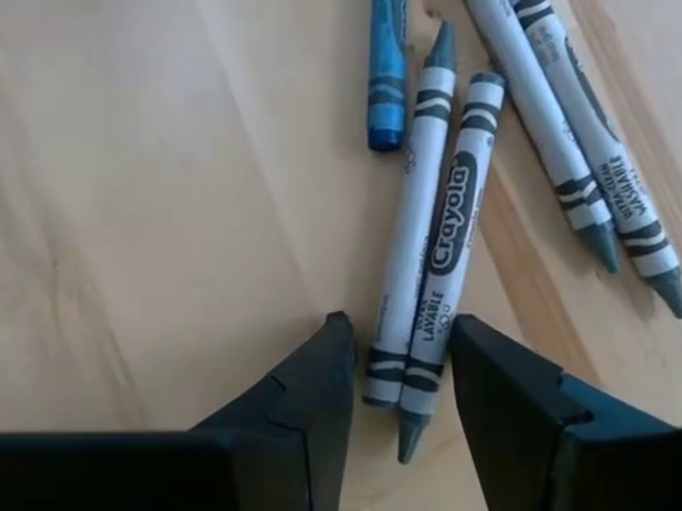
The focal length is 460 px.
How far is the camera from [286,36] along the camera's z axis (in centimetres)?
11.3

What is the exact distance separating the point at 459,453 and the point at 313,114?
88mm

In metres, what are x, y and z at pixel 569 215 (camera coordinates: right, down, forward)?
(0.055, -0.010, 0.108)

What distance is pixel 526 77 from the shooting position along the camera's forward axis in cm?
10.6

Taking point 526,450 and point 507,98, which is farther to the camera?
point 507,98

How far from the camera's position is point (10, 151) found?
0.367 ft

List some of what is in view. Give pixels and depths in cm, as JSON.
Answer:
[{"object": "wooden bench", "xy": [112, 212], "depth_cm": 11.1}]

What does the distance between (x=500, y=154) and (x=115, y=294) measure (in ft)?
0.32

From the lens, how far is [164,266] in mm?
110

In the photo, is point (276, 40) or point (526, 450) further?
point (276, 40)

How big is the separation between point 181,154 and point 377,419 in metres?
0.08

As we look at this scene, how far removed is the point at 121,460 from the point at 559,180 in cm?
10.4

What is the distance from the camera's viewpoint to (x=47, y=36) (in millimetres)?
113

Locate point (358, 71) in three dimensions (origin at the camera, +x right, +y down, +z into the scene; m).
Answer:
(0.004, -0.045, 0.112)

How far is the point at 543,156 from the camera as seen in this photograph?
0.11 m

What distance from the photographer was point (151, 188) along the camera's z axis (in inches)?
4.38

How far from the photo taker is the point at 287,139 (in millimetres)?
111
